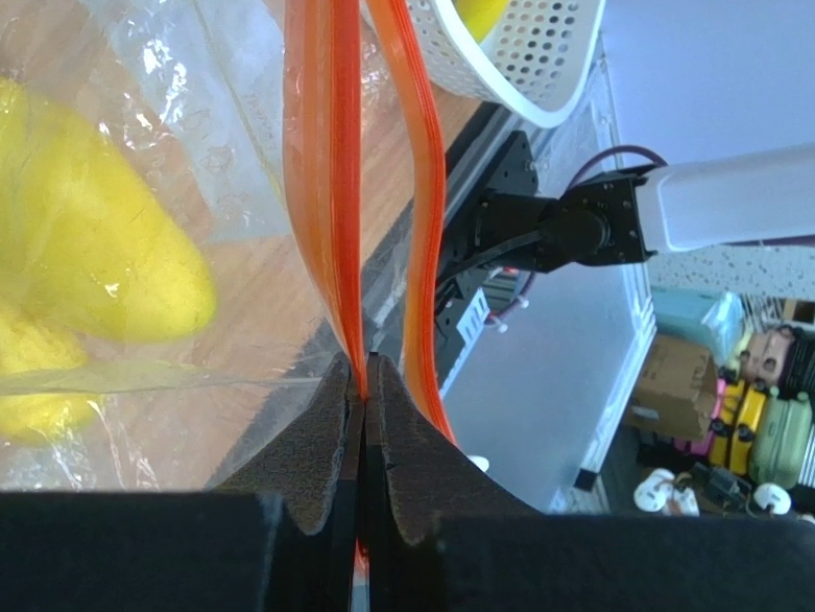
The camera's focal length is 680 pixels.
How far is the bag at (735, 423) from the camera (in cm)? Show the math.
Real size ≈ 49.7 cm
Edges: (724, 467), (747, 381)
Apparent size = √((747 - 724)² + (467 - 381)²) = 89 px
Distance = focal length · real size / apparent size = 680 · 49.7 / 89 = 379.7 cm
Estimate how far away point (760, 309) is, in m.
3.780
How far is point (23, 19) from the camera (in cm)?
27.6
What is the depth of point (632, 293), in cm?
97.5
